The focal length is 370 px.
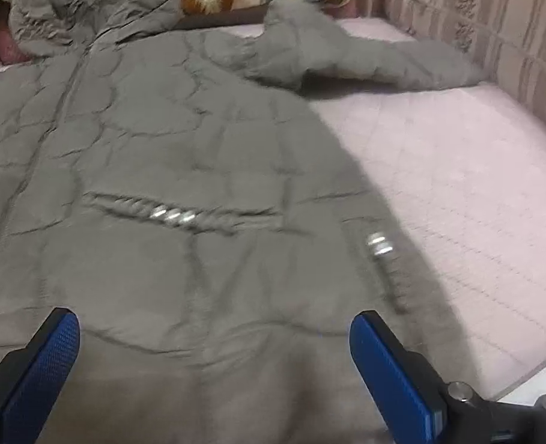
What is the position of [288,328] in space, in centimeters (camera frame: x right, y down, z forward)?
(0.8, 5.1, 17.1)

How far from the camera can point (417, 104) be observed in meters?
0.429

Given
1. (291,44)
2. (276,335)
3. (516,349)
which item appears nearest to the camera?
(276,335)

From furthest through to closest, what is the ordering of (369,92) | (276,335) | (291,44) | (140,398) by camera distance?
1. (369,92)
2. (291,44)
3. (276,335)
4. (140,398)

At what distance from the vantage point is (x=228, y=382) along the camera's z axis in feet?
0.501

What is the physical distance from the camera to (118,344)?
0.160 m

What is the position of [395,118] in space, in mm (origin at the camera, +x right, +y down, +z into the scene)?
(144, -116, 397)

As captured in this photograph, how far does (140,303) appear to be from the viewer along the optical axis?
17.9 centimetres

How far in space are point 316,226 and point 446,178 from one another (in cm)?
18.2

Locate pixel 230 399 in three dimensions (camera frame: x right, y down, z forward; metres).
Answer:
(-0.016, 0.077, 0.147)

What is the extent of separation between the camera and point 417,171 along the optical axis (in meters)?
0.330

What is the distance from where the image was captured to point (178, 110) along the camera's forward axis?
1.099 feet

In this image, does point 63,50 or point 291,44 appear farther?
point 63,50

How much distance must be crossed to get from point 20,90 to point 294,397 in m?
0.491

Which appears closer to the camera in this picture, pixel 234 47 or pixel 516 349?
pixel 516 349

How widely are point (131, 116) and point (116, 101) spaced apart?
0.049 meters

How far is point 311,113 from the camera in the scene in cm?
32.1

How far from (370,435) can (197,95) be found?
0.336 m

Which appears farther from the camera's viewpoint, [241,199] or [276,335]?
[241,199]

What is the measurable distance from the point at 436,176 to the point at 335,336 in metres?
0.225

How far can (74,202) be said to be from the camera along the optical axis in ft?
0.769

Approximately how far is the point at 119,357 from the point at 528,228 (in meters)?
0.342

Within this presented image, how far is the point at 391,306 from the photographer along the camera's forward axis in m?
0.177
